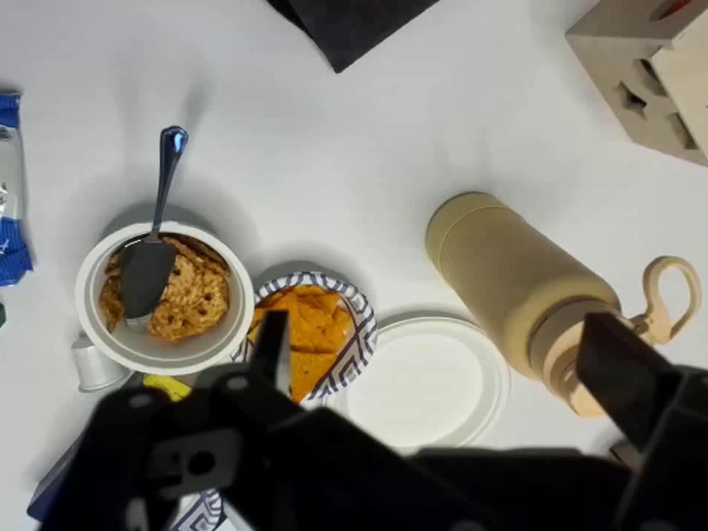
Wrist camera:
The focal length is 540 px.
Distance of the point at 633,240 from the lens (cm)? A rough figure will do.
61
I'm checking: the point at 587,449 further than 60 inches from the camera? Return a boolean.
false
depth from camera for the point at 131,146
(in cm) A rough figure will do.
47
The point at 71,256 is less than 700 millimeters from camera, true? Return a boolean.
true
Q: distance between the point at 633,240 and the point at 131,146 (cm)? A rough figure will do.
53
